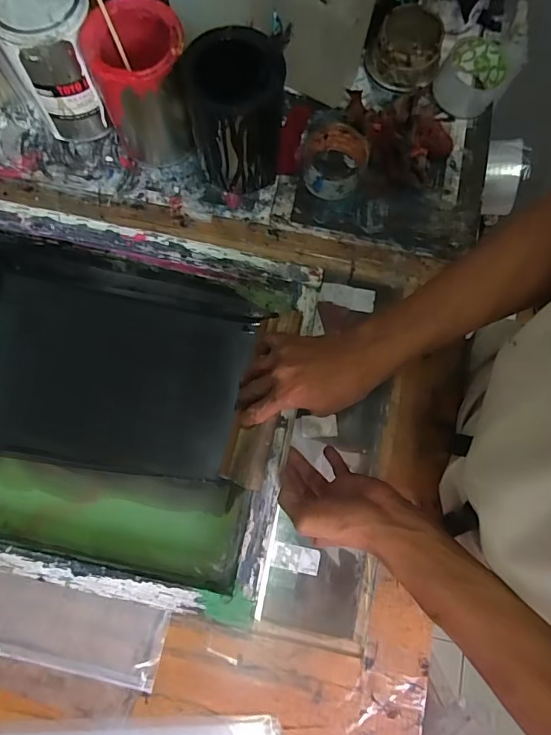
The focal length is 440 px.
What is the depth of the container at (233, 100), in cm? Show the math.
Edges: (236, 25), (225, 192)
Actual span ≈ 20.3 cm
Apparent span = sqrt((236 - 225)^2 + (192 - 25)^2) = 167 px
Depth = focal length * actual span / apparent span = 440 * 20.3 / 167 = 53.5 cm
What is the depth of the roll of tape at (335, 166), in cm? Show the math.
Edges: (336, 121), (335, 201)
Actual span ≈ 10.6 cm
Apparent span = sqrt((336 - 335)^2 + (201 - 121)^2) = 80 px
Depth = focal length * actual span / apparent span = 440 * 10.6 / 80 = 58.3 cm
